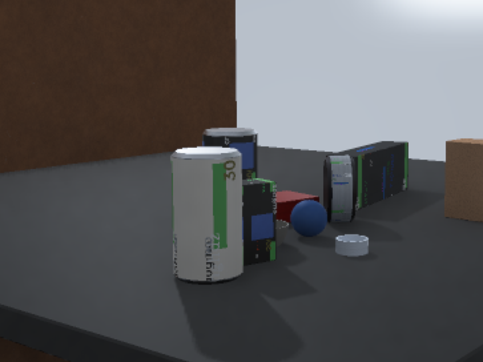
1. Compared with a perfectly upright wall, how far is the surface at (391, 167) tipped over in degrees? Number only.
0
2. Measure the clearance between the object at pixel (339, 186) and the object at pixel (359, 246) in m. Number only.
0.11
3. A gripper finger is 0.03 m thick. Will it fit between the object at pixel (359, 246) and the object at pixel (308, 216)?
yes
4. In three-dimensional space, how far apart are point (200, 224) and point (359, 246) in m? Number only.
0.20
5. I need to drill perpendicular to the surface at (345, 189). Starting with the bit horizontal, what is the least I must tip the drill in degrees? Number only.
8
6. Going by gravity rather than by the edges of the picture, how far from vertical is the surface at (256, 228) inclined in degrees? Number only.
0
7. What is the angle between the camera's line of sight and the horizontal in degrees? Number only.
9
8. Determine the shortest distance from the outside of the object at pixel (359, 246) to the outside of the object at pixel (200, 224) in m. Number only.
0.12
